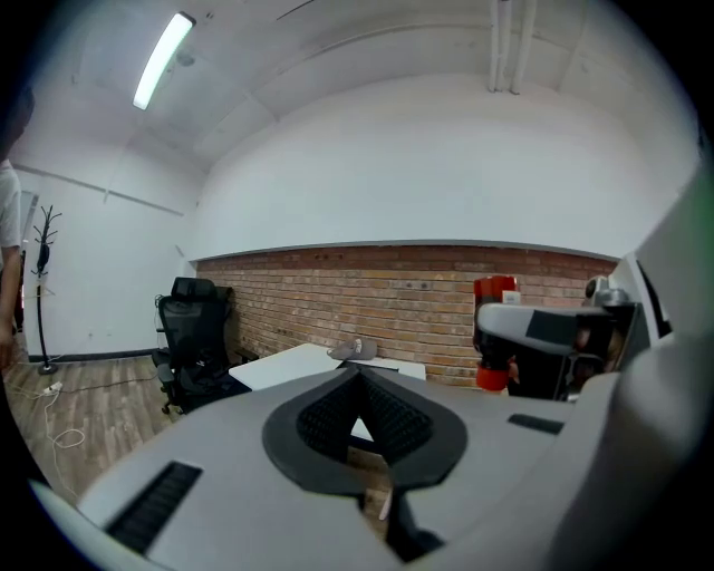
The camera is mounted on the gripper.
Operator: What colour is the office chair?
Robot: Black
Operator: For my depth test, please say which of pixel (252,299) and the spot at (494,292) is the farther object.
Robot: pixel (252,299)
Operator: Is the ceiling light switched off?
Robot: No, the ceiling light is on.
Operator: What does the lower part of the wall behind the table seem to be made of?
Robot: Brick
